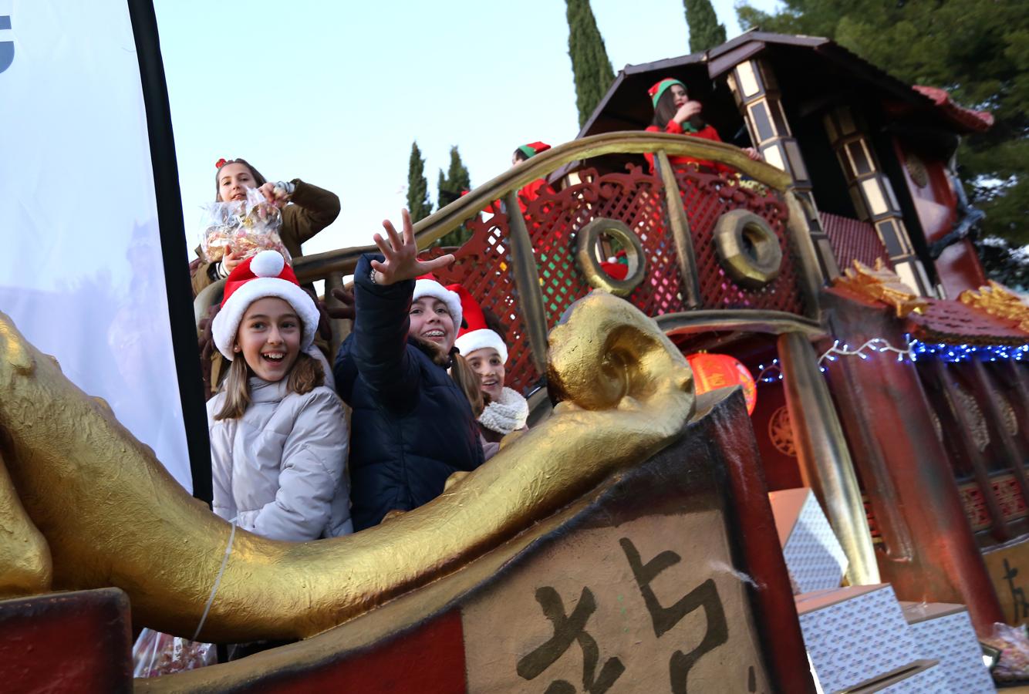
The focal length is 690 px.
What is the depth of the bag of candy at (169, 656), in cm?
120.8
